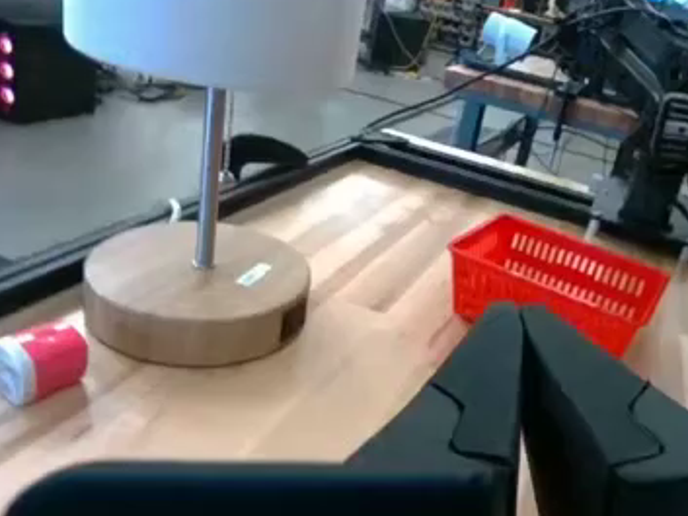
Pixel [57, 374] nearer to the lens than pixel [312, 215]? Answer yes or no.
yes
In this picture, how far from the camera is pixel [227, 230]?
47.6 cm
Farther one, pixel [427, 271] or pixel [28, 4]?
pixel [28, 4]
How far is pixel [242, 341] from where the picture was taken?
38.2 cm
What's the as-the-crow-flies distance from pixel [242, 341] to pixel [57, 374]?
9.2 cm
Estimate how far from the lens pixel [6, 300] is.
41.4 cm
